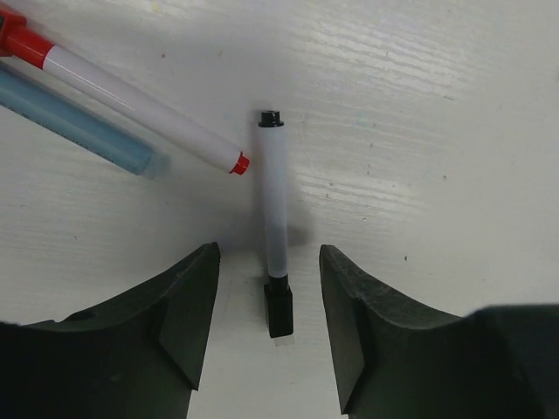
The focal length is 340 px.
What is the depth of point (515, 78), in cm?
14.6
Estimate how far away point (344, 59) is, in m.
0.128
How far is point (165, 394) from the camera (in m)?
0.083
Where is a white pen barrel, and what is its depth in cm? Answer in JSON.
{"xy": [271, 137], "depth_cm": 12.8}
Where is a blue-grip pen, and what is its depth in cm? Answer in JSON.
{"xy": [22, 95], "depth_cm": 10.5}
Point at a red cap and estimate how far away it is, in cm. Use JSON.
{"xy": [243, 161], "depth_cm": 13.0}
